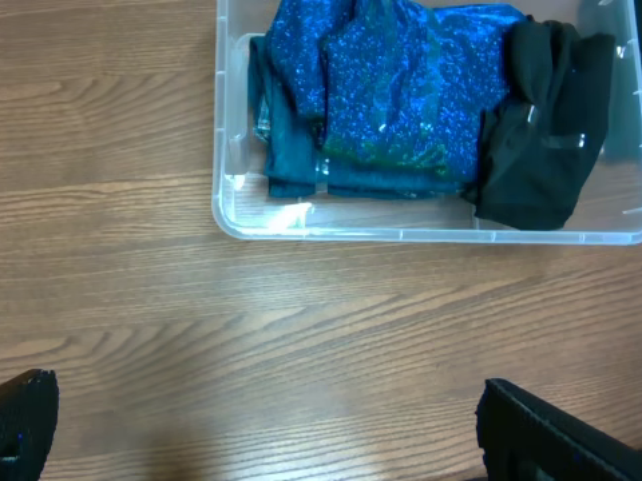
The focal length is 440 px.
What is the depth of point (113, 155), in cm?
48.1
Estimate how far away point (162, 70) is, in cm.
49.9
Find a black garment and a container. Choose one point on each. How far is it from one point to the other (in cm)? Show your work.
Black garment: pixel (545, 132), depth ≈ 40.4 cm
Container: pixel (615, 219), depth ≈ 40.4 cm
Difference across the image ≈ 10.6 cm
Depth difference = 40.4 − 40.4 = 0.0 cm
Straight-line distance = √(difference across the image² + depth difference²) = √(10.6² + 0.0²) = 10.6 cm
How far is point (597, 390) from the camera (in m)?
0.491
